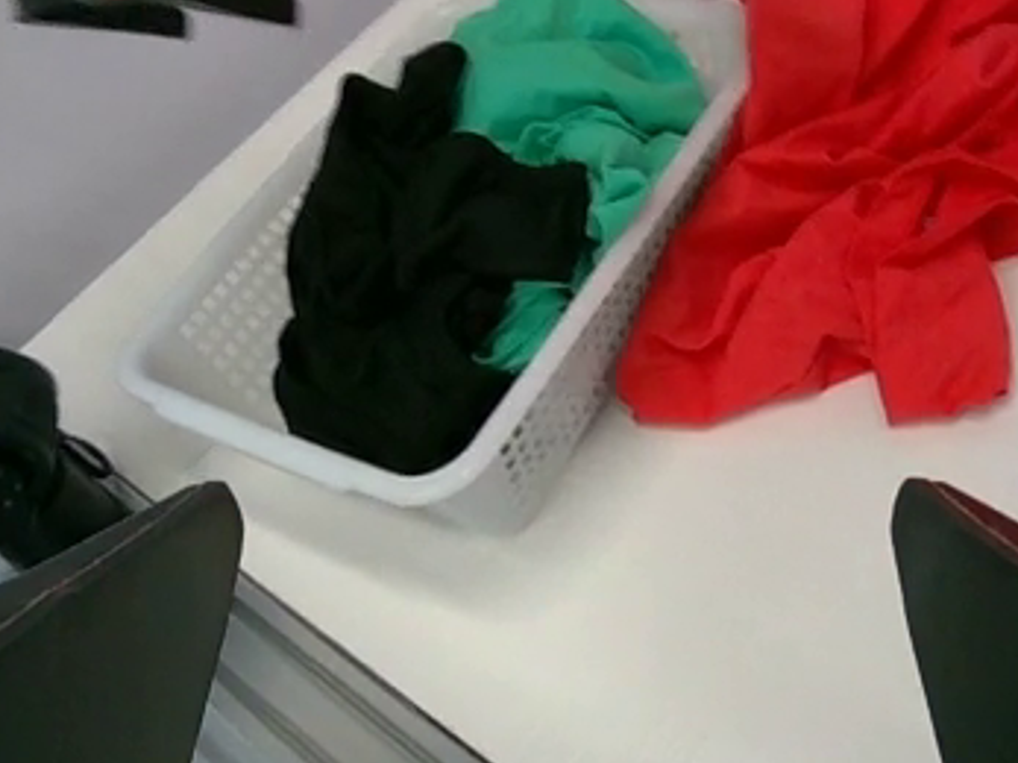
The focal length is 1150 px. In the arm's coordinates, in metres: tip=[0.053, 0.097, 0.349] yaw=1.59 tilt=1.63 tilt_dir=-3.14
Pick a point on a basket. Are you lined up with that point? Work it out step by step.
Basket: pixel (511, 447)
Spot straight below the gripper: below the image
Gap right in the image ≈ -0.126 m
Gap up in the image ≈ 0.252 m
Image right, in the arm's axes = (cos(yaw), sin(yaw)) = (cos(1.59), sin(1.59)) = (-0.019, 1.000)
Image up, in the arm's axes = (-sin(yaw), cos(yaw)) = (-1.000, -0.019)
Move = gap right · image right + gap up · image up = -0.126 · (-0.019, 1.000) + 0.252 · (-1.000, -0.019) = (-0.250, -0.131) m
Goal = tip + move = (0.053, 0.097) + (-0.250, -0.131) = (-0.197, -0.034) m
Distance to move = √((-0.250)² + (-0.131)²) = 0.282 m
Lined up (within 0.02 m)? 0.282 ≥ 0.02, so no
